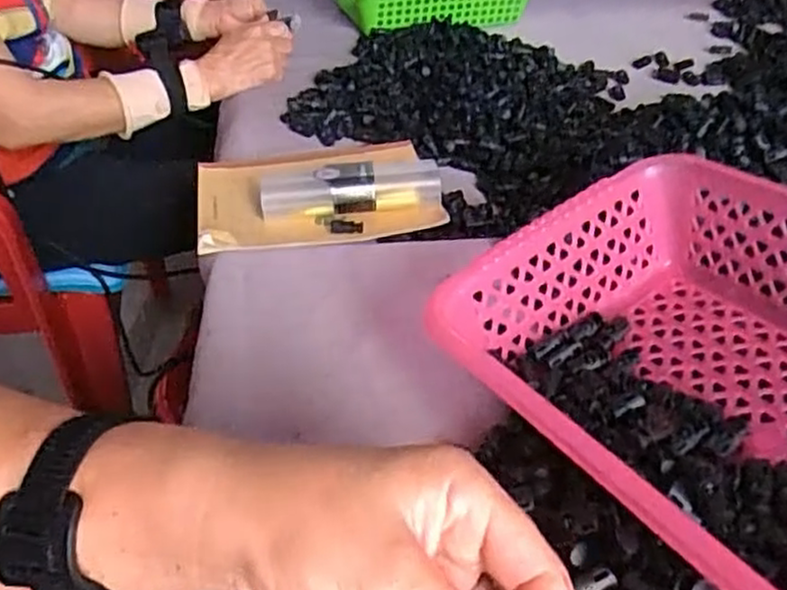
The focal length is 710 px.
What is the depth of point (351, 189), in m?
0.605
